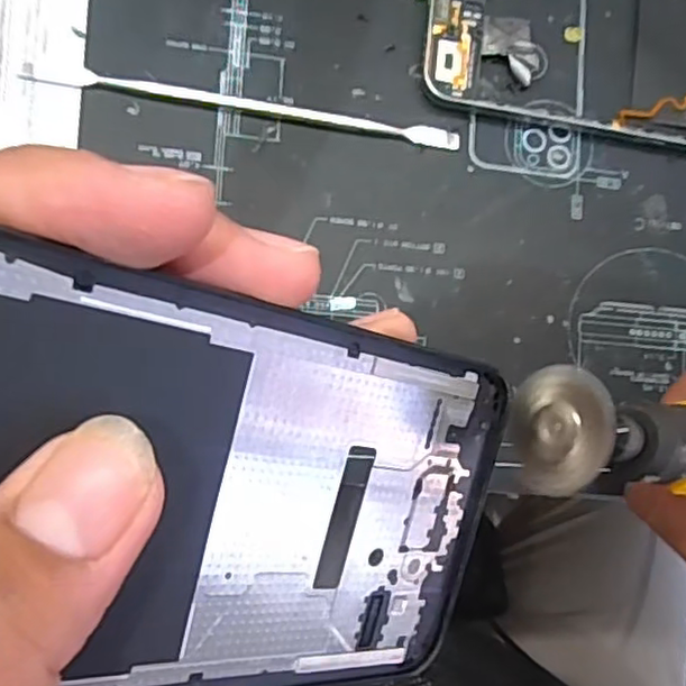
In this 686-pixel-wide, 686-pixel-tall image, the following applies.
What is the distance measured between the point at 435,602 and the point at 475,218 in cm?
17.0

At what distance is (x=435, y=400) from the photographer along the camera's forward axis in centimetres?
15.1

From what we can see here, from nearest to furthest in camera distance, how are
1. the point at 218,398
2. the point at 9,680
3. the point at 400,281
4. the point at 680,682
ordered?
the point at 9,680, the point at 218,398, the point at 400,281, the point at 680,682

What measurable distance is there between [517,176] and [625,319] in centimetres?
7.2

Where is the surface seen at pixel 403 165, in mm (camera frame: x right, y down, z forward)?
(24, -67, 287)

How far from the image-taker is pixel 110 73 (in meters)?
0.282

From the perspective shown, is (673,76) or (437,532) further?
(673,76)

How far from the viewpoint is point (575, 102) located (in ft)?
0.976

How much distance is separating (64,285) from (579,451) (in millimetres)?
101

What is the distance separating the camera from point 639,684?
17.29 inches

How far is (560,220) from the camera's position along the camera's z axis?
0.953 ft

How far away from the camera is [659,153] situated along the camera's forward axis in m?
0.298

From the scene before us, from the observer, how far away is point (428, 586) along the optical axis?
160 millimetres

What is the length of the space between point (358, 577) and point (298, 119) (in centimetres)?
19.3

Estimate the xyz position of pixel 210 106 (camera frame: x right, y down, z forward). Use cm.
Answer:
(-4.8, -8.7, 28.4)

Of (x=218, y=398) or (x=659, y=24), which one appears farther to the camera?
(x=659, y=24)

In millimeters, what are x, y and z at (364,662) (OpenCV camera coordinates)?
(5, 71, 152)

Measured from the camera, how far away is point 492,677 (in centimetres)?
40.2

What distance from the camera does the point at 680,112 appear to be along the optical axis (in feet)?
0.983

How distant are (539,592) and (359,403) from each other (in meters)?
0.409

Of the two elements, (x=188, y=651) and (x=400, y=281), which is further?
(x=400, y=281)

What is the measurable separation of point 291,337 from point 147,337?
0.084ft

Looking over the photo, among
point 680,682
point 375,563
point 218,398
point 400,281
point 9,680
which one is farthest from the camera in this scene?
point 680,682
